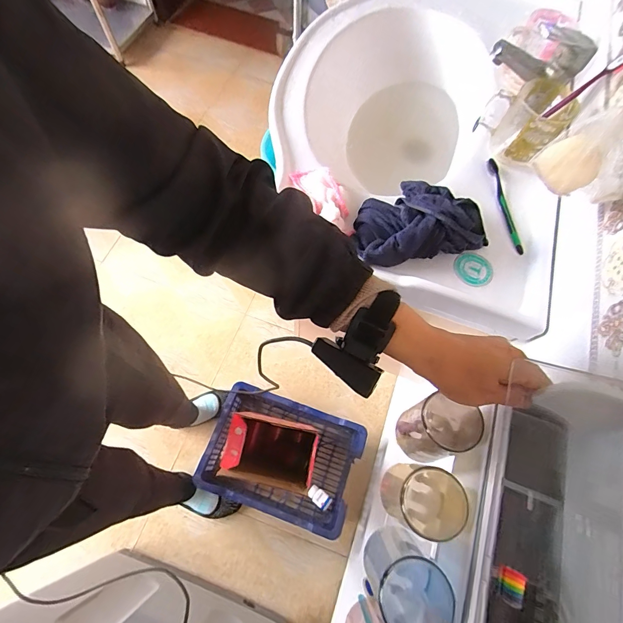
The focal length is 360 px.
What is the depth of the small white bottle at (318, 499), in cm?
107.2
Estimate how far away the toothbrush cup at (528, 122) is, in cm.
55.5
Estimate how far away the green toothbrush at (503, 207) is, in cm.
55.8
